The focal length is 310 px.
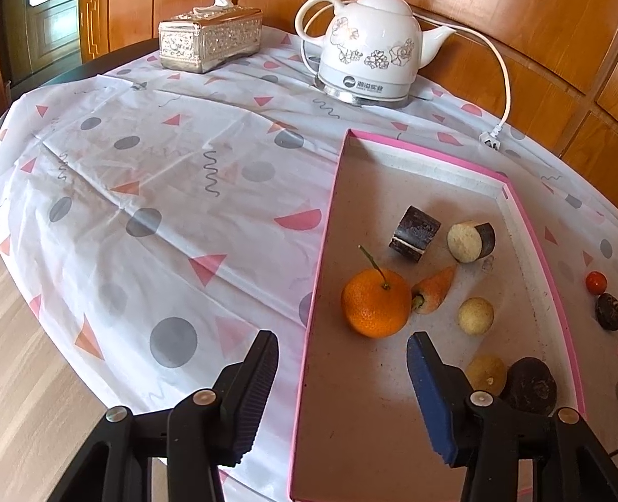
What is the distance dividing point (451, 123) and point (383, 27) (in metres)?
0.18

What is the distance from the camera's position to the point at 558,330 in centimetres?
16.9

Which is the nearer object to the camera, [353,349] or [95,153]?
[353,349]

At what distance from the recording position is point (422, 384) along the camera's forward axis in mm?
88

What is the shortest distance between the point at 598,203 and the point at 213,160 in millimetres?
589

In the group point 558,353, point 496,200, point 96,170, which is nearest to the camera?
point 558,353

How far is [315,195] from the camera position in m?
0.26

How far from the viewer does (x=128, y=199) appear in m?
0.23

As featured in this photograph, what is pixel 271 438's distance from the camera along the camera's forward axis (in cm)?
14.0

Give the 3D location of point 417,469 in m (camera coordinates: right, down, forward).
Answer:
(0.055, 0.117, 0.127)

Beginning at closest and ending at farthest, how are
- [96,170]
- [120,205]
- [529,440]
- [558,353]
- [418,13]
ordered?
[529,440] → [558,353] → [120,205] → [96,170] → [418,13]

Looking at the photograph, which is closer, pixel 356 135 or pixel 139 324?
pixel 139 324

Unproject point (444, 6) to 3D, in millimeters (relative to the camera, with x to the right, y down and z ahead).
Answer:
(211, -412, 358)

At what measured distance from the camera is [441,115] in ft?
1.41

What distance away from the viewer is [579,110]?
0.33m

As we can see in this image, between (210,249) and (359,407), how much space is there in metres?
0.14

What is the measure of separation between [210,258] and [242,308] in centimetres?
4.4

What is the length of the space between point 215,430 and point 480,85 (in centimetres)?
57.3

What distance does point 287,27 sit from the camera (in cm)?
53.6

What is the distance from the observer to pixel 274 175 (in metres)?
0.27

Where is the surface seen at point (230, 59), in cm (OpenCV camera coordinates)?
(-14.8, -33.9, 46.3)

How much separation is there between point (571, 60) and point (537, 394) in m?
0.51

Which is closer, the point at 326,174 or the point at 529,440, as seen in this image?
the point at 529,440
